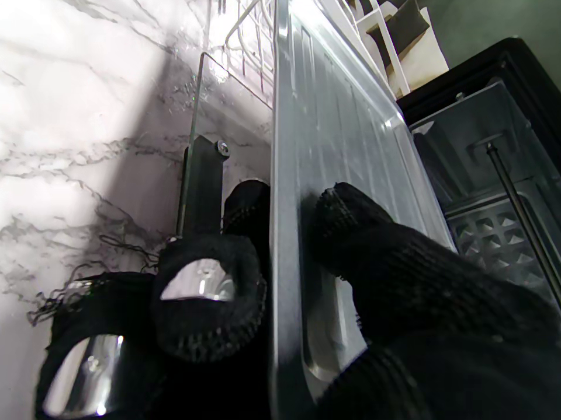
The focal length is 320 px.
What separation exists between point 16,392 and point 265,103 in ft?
0.943

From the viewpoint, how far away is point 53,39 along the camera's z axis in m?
0.164

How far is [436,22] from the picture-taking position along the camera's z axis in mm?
901

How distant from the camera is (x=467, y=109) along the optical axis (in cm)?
25.8

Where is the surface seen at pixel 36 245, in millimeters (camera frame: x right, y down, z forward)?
(-98, 14, 124)

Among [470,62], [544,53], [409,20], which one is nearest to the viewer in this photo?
[470,62]

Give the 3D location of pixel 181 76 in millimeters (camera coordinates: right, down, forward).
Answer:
(-74, -99, 235)

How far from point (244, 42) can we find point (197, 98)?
0.459ft

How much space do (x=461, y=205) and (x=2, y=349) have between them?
41.3 cm

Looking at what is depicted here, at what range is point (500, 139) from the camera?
0.945ft

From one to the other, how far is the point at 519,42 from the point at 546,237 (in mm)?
173

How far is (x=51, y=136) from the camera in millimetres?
145

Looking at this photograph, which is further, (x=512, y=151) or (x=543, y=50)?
(x=543, y=50)

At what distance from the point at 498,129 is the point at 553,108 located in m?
0.088

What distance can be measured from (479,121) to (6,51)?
0.318m

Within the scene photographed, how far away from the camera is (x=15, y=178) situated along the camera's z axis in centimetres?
12.7

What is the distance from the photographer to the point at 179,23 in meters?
0.258

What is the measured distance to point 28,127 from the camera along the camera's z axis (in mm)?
138

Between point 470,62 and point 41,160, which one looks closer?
point 41,160

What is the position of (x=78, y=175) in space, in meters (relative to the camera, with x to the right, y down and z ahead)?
(-0.096, -0.016, 0.148)

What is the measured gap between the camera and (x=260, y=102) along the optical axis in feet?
1.034

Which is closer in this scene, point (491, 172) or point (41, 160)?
point (41, 160)

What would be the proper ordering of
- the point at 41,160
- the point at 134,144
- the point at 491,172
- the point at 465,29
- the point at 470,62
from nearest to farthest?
1. the point at 41,160
2. the point at 134,144
3. the point at 470,62
4. the point at 491,172
5. the point at 465,29
